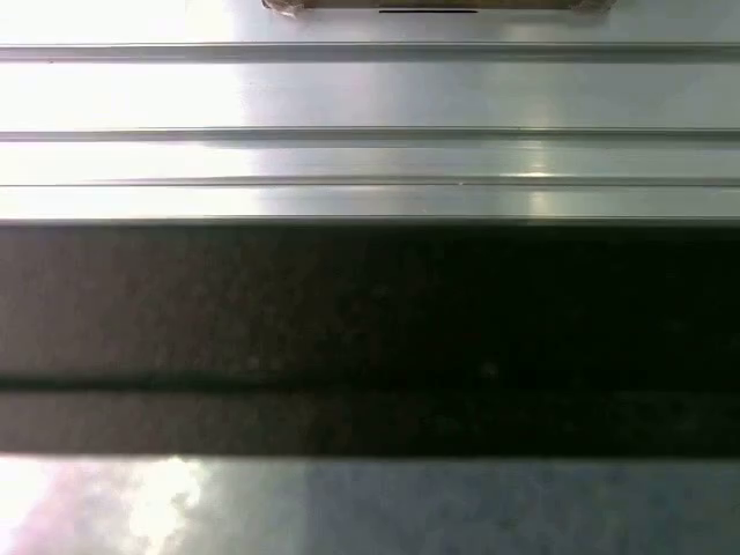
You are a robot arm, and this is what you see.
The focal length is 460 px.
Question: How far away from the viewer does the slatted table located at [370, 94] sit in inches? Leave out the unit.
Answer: 8

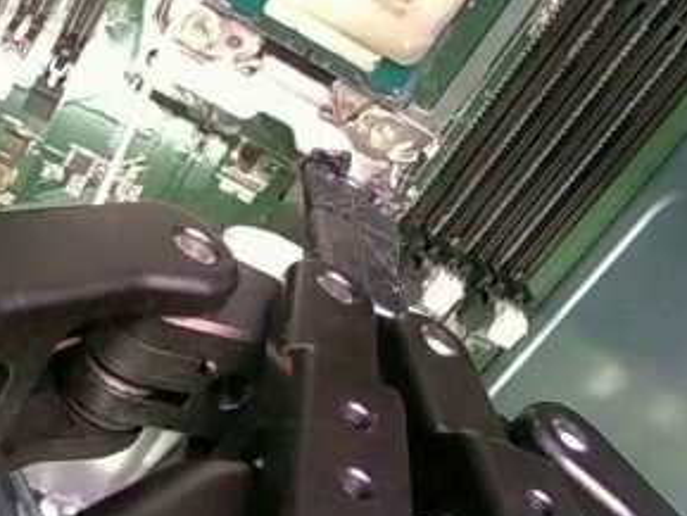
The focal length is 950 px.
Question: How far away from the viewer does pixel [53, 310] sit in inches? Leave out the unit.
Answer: 4

